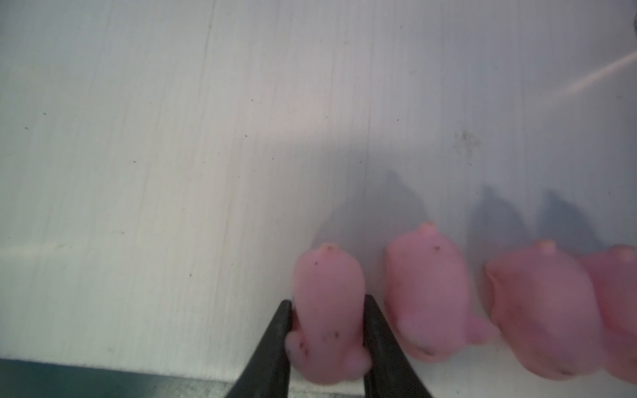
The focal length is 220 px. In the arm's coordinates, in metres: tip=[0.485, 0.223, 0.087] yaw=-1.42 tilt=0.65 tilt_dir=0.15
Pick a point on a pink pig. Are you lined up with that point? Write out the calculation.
Pink pig: pixel (326, 351)
Where the gripper would land, going straight down: (317, 313)
Offset right in the image ~ 0.003 m
Offset up in the image ~ -0.006 m
Image right, in the arm's axes = (cos(yaw), sin(yaw)) = (cos(-1.42), sin(-1.42)) = (0.150, -0.989)
Image up, in the arm's axes = (-sin(yaw), cos(yaw)) = (0.989, 0.150)
Move = offset right * image right + offset up * image up = 0.003 * (0.150, -0.989) + (-0.006) * (0.989, 0.150) = (-0.005, -0.004) m
Target = tip + move = (0.485, 0.223) + (-0.005, -0.004) = (0.480, 0.219) m
Length of the move = sqrt((-0.005)**2 + (-0.004)**2) = 0.006 m
Lined up (within 0.02 m)? 0.006 < 0.02, so yes
